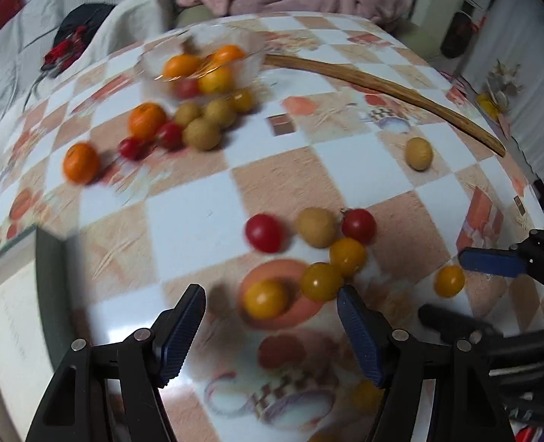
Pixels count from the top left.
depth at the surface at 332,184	0.163 metres.
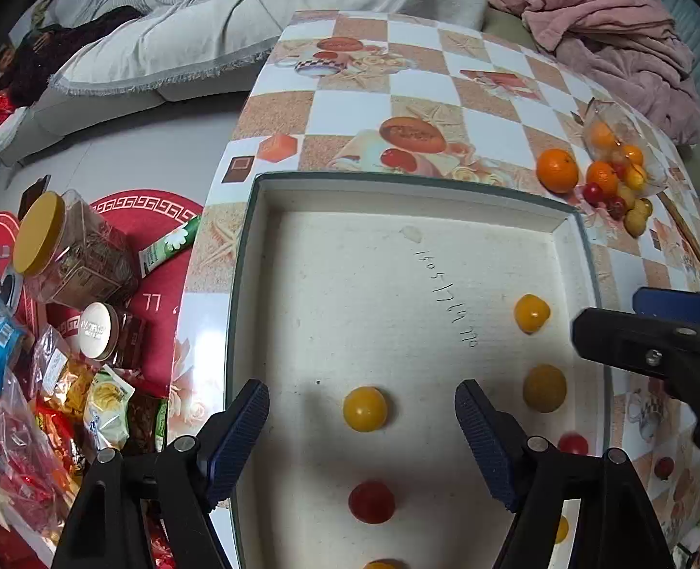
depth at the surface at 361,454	0.136 metres.
